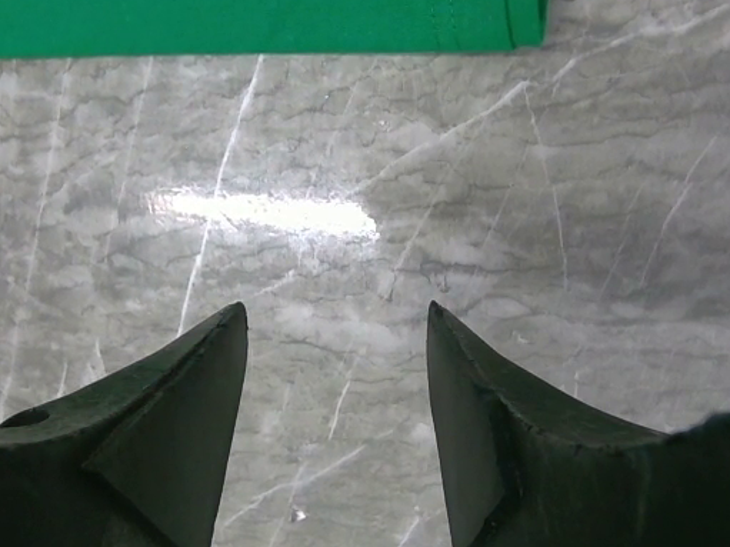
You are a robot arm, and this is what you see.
3D dist the spot at pixel (307, 250) to the spot at pixel (679, 339) ... 0.131 meters.
estimated depth of the spot at pixel (307, 250) ... 0.211 meters.
the spot at pixel (260, 250) depth from viewpoint ... 0.216 meters.
